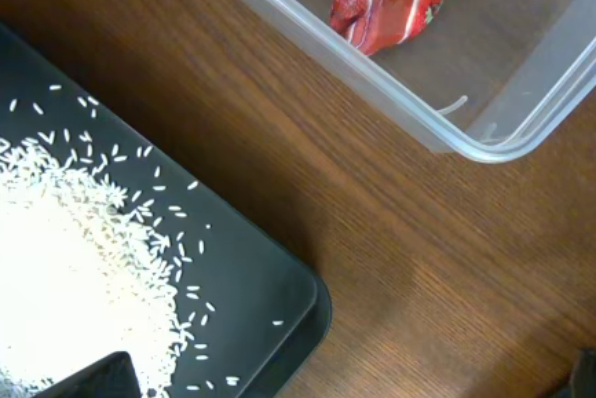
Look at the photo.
How should I move, left or right, to get my gripper in line with the rice @ <39, 270>? Tell me briefly.

Should be left.

how far do I still have to push forward to be even with the rice @ <39, 270>
Tell me briefly.

Estimated 13.4 cm.

